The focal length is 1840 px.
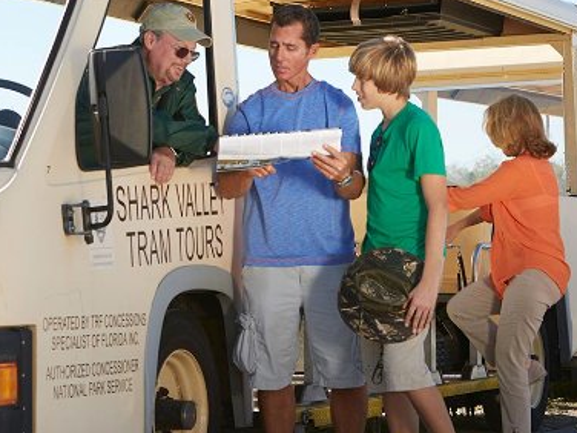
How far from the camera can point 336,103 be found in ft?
24.8

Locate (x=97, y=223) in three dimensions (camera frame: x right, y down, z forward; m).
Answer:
(-0.69, 0.02, 6.58)

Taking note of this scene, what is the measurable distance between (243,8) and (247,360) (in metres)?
3.13

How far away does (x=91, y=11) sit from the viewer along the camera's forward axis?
263 inches

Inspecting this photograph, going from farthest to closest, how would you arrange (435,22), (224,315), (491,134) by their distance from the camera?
(435,22) → (491,134) → (224,315)

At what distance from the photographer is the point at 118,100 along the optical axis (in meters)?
6.43

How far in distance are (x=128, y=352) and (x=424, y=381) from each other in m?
1.23

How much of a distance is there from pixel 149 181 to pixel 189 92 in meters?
0.57

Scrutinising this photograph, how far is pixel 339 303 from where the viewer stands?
7252mm

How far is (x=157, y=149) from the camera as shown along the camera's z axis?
715 cm

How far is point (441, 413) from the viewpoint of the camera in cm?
735

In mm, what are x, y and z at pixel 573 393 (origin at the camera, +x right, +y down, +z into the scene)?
(2267, 1411, 14714)

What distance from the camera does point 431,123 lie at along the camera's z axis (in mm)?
7361

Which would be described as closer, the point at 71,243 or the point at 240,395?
the point at 71,243

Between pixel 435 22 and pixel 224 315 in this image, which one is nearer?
pixel 224 315

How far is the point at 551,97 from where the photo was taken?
11834 mm

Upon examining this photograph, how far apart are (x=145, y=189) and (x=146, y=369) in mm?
685

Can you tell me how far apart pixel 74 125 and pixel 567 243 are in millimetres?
5185

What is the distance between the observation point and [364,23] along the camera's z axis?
10.8m

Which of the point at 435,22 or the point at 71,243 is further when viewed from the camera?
the point at 435,22

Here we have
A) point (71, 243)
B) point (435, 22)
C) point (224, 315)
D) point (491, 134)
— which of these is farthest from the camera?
point (435, 22)

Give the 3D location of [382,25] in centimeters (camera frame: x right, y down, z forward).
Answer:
(55, -112, 1079)

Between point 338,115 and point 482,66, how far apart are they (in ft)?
16.1
